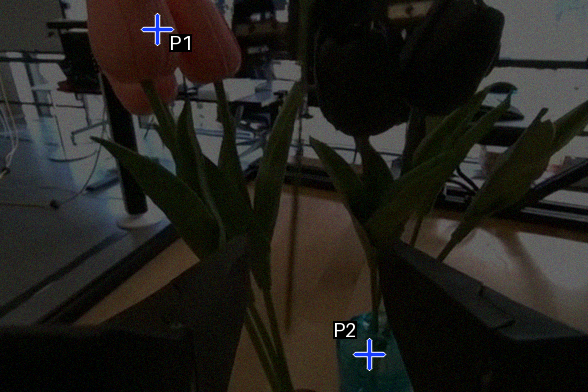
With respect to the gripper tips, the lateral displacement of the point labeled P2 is 0.059 m right.
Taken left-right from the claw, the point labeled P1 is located 0.059 m left.
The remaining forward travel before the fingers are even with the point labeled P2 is 0.143 m.
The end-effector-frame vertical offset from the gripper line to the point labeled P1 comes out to 0.064 m up.
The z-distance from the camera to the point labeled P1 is 0.144 m.
